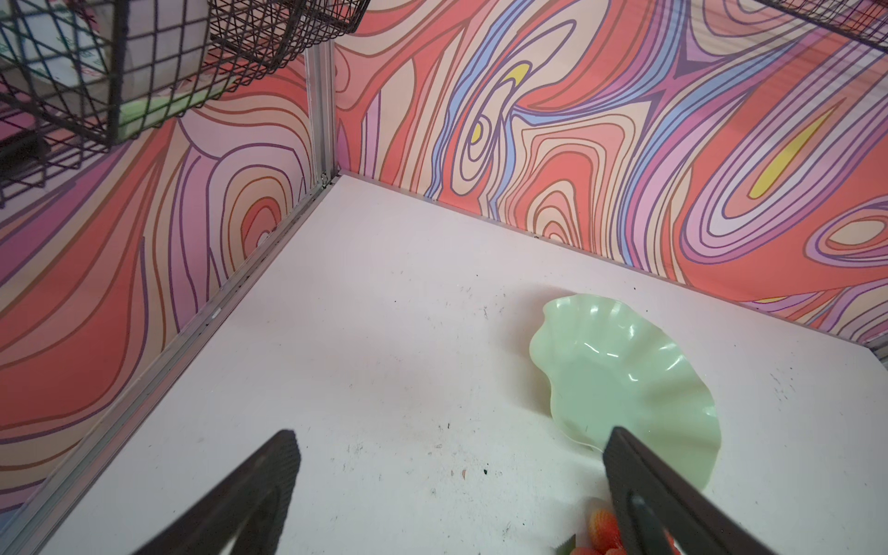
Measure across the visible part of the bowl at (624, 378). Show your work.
Actual size ≈ 23.4 cm
Opposite edges: (530, 345), (717, 417)
Size in pixels = √((717 - 530)² + (417 - 345)²) = 200 px
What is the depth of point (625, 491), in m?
0.084
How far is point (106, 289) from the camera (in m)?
0.289
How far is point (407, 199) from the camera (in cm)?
59.4
